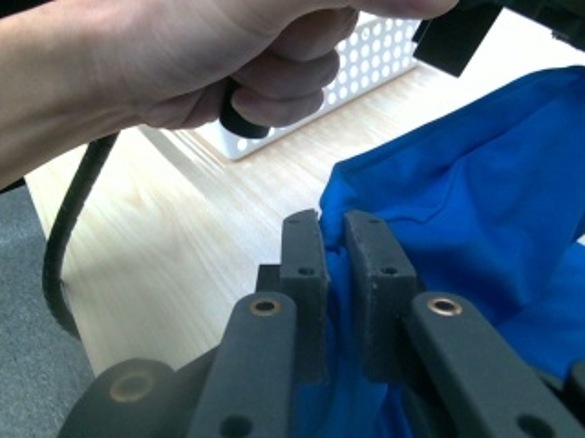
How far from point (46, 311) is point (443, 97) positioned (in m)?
1.161

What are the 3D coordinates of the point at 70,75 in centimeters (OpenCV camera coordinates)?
(-7.8, -5.0, 13.8)

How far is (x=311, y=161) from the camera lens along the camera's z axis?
0.325 m

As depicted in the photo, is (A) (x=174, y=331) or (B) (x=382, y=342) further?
(A) (x=174, y=331)

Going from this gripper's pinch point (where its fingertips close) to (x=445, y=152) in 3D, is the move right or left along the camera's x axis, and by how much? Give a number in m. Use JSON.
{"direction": "right", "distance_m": 0.043}

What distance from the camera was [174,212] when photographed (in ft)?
1.006

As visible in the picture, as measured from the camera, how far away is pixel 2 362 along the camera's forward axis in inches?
39.70

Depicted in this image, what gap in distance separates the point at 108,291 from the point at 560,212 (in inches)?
9.93

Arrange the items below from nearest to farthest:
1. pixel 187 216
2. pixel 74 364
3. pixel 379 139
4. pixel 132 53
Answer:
pixel 132 53 < pixel 187 216 < pixel 379 139 < pixel 74 364

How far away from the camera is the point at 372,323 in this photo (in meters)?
0.078

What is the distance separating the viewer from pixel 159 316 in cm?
24.1

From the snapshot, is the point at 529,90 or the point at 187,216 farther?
the point at 187,216

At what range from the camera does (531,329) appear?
0.624ft

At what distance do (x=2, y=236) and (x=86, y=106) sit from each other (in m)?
1.514

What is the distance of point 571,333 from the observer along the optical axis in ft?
0.613

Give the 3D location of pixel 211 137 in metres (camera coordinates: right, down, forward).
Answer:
(-0.071, -0.071, 0.349)

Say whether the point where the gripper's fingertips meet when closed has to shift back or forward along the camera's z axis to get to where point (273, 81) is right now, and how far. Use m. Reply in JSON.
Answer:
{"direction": "forward", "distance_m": 0.042}

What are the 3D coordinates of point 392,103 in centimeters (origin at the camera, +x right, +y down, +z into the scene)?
(9.4, -10.9, 37.2)

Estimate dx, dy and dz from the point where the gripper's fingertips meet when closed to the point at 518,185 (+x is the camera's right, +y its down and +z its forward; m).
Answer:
(0.069, -0.018, 0.025)

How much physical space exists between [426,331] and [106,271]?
0.258m

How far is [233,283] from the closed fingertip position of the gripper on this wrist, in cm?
14.9

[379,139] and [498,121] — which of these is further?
[379,139]

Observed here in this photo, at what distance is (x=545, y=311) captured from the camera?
197 mm

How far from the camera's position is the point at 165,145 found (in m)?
0.376

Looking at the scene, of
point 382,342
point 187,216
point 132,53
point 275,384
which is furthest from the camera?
point 187,216

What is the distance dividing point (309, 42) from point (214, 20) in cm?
3.9

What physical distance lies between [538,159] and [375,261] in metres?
0.090
